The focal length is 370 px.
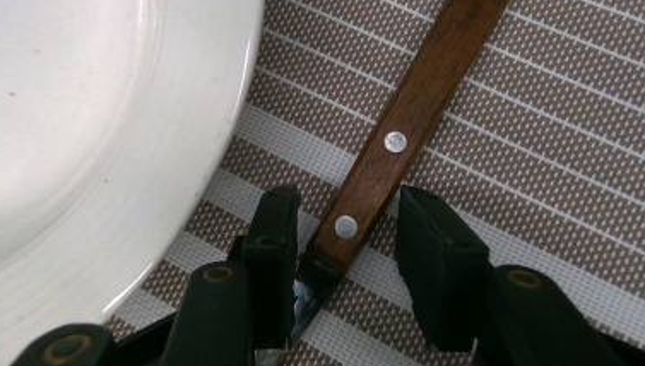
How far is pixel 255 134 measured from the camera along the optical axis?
0.122 meters

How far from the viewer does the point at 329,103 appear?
122 mm

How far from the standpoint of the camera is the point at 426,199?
0.087m

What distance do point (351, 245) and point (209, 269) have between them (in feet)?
0.111

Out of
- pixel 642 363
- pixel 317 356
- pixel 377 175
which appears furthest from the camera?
pixel 317 356

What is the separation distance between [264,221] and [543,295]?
0.169 feet

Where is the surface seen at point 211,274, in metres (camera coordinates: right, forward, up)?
(-0.020, 0.066, -0.017)

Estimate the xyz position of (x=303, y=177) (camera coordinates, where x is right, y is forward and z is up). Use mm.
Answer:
(-6, 119, 2)

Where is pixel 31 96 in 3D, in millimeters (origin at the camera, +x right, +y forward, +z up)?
(-97, 120, 29)

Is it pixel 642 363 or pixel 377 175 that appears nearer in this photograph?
pixel 642 363

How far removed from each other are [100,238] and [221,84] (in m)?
0.048

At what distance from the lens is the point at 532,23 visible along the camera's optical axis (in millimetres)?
121

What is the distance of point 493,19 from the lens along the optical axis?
0.305 feet

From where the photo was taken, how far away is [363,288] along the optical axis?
0.113 meters

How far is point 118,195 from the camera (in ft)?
0.301

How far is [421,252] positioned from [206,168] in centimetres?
5.1

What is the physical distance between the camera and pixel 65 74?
4.71 inches

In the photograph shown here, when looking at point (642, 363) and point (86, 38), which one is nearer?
point (642, 363)

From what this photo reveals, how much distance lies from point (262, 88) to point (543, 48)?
0.091 meters

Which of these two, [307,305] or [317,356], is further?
[317,356]

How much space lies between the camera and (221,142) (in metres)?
0.084

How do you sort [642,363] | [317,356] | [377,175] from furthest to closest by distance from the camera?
[317,356]
[377,175]
[642,363]

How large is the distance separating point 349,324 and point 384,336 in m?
0.011
